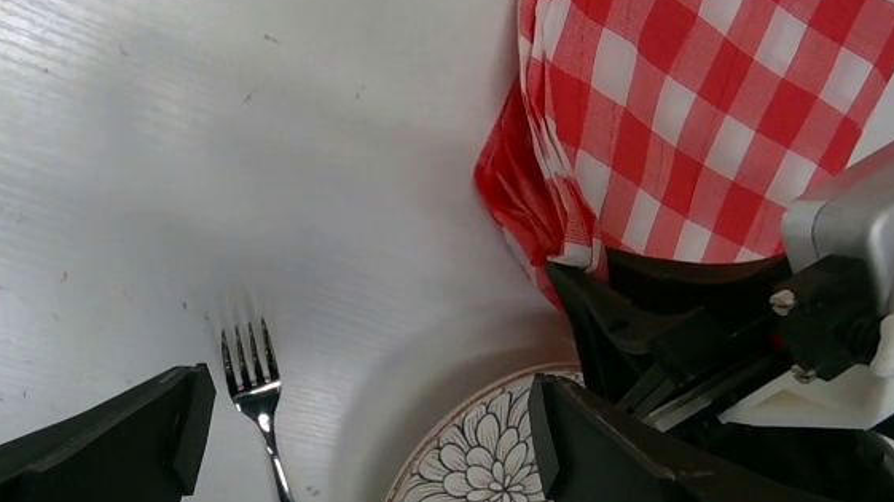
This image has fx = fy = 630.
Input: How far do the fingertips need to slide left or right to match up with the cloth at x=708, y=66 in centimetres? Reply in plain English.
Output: Probably 18.2cm right.
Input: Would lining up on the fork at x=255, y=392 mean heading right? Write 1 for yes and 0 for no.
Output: 0
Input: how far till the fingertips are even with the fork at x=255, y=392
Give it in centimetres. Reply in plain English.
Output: 8.8cm ahead.
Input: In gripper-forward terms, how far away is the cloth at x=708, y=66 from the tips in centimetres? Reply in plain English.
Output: Looks like 25.0cm.
